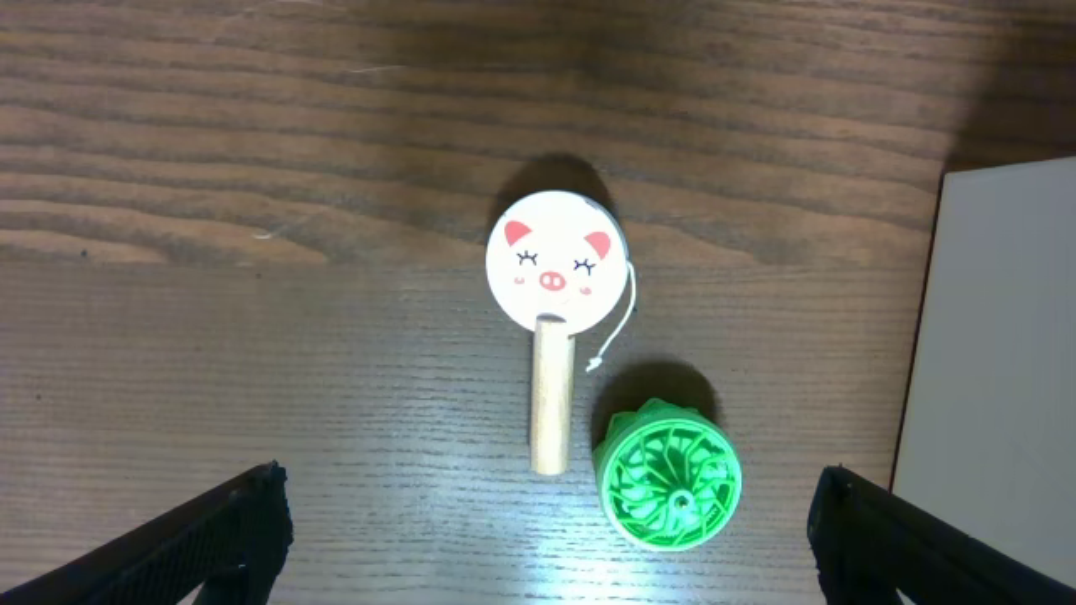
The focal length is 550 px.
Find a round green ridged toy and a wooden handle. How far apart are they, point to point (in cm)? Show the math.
Round green ridged toy: pixel (666, 462), depth ≈ 19.0 cm
Wooden handle: pixel (555, 343), depth ≈ 19.1 cm
Offset in the image plane ≈ 5.7 cm
Depth offset = 19.1 − 19.0 = 0.1 cm
Total distance = √(offset in the image plane² + depth offset²) = √(5.7² + 0.1²) = 5.7 cm
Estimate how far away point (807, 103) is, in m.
0.200
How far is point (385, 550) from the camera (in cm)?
22.0
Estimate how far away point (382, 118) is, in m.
0.198
